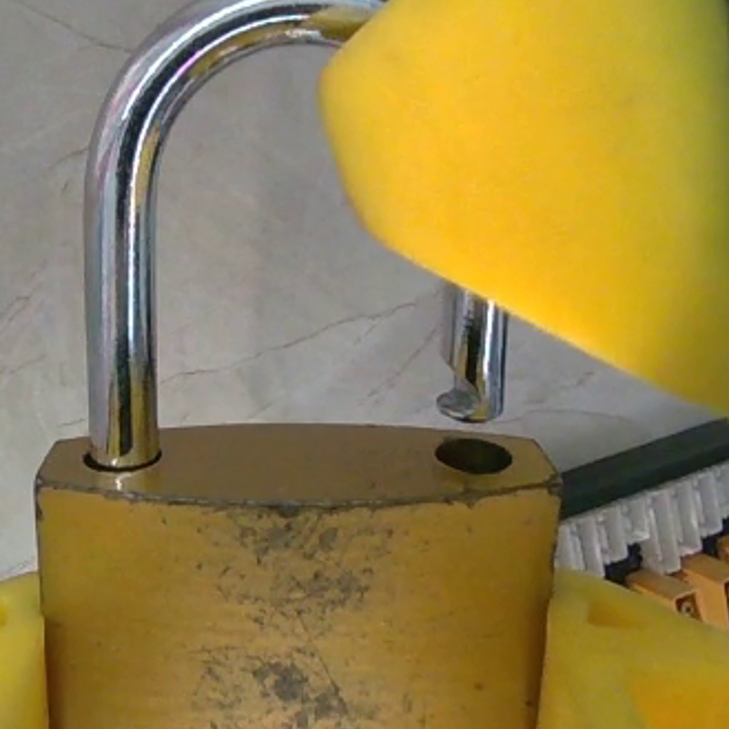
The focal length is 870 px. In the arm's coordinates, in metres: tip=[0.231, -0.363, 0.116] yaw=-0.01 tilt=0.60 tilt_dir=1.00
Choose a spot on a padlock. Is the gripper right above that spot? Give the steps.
Padlock: at (293, 612)
Where the gripper would land: (296, 629)
Offset right in the picture ≈ -0.006 m
Offset up in the picture ≈ 0.007 m
Picture right, in the arm's axes = (cos(yaw), sin(yaw)) = (cos(-0.01), sin(-0.01)) = (1.000, -0.010)
Picture up, in the arm's axes = (-sin(yaw), cos(yaw)) = (0.010, 1.000)
Move = offset right × picture right + offset up × picture up = -0.006 × (1.000, -0.010) + 0.007 × (0.010, 1.000) = (-0.006, 0.007) m
New position = tip + move = (0.231, -0.363) + (-0.006, 0.007) = (0.225, -0.356) m
Length of the move = √((-0.006)² + 0.007²) = 0.009 m
Lined up (within 0.02 m)? 0.009 < 0.02, so yes
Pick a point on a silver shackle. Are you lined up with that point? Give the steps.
Silver shackle: at (289, 7)
Where the gripper would land: (296, 629)
Offset right in the picture ≈ -0.004 m
Offset up in the picture ≈ 0.064 m
Picture right, in the arm's axes = (cos(yaw), sin(yaw)) = (cos(-0.01), sin(-0.01)) = (1.000, -0.010)
Picture up, in the arm's axes = (-sin(yaw), cos(yaw)) = (0.010, 1.000)
Move = offset right × picture right + offset up × picture up = -0.004 × (1.000, -0.010) + 0.064 × (0.010, 1.000) = (-0.003, 0.064) m
New position = tip + move = (0.231, -0.363) + (-0.003, 0.064) = (0.228, -0.299) m
Length of the move = √((-0.003)² + 0.064²) = 0.064 m
Lined up (within 0.02 m)? 0.064 ≥ 0.02, so no
